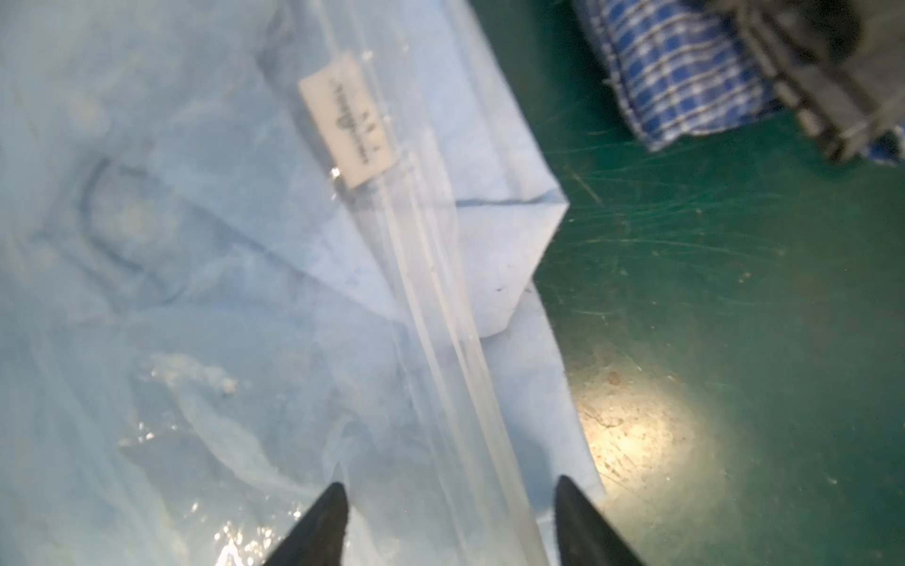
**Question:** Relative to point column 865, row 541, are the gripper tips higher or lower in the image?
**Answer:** Higher

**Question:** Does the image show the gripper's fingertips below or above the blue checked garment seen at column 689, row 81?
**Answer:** Below

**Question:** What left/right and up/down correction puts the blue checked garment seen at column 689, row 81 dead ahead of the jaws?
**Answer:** Right by 6.1cm, then up by 9.5cm

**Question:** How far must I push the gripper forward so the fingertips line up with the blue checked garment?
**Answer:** 3.2cm

